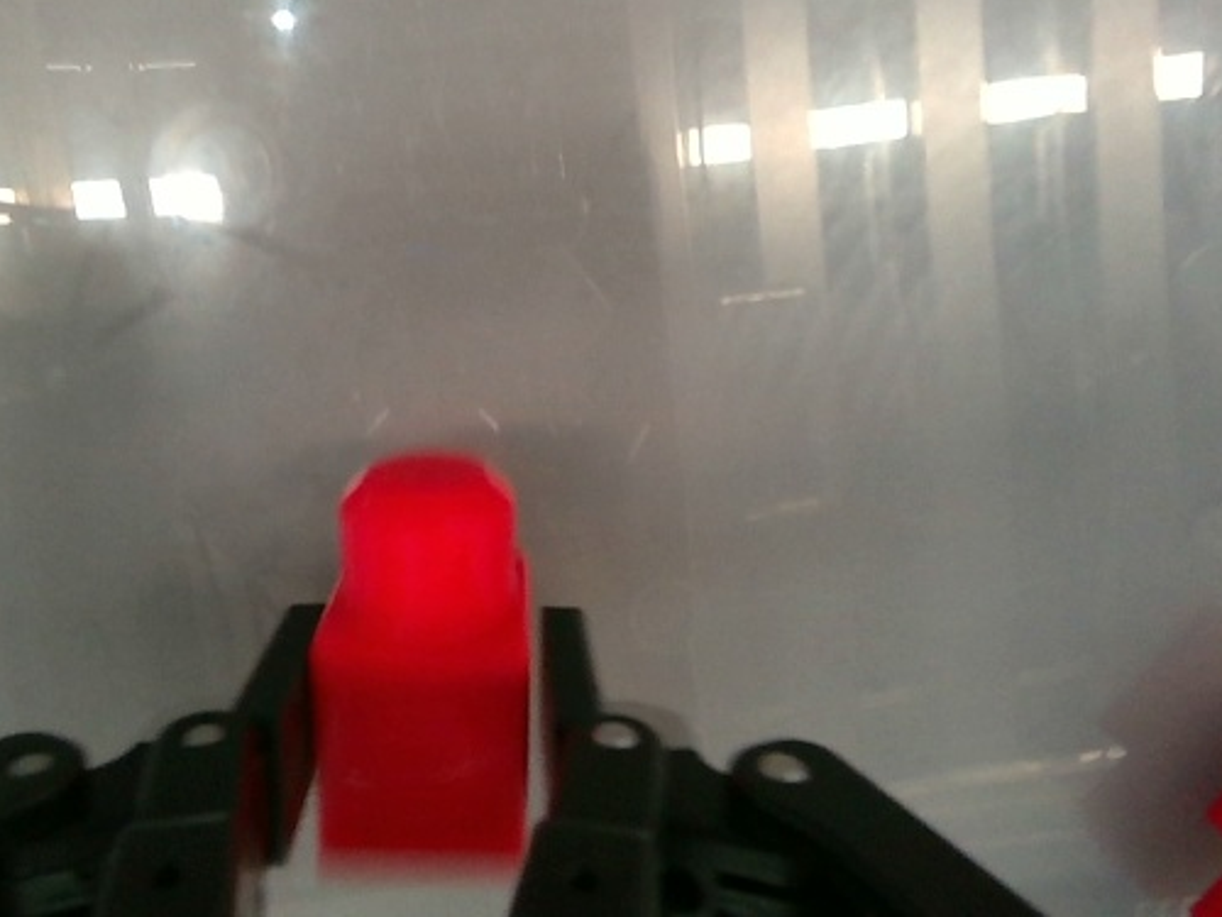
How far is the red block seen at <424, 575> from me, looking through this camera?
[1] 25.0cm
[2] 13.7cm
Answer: [2]
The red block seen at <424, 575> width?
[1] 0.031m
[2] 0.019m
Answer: [1]
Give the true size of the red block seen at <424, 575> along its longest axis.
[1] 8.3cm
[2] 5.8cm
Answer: [2]
